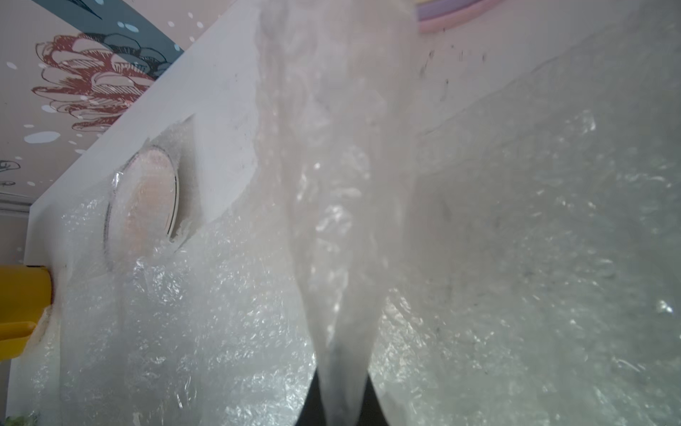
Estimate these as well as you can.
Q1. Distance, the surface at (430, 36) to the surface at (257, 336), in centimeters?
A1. 29.6 cm

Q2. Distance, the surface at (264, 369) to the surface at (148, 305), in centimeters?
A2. 20.6 cm

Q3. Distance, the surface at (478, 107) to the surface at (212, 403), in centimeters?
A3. 34.7 cm

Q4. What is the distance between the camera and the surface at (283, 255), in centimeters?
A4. 23.4 cm

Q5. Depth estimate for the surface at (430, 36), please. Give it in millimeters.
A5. 204 mm

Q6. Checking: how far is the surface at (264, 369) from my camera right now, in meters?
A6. 0.222 m

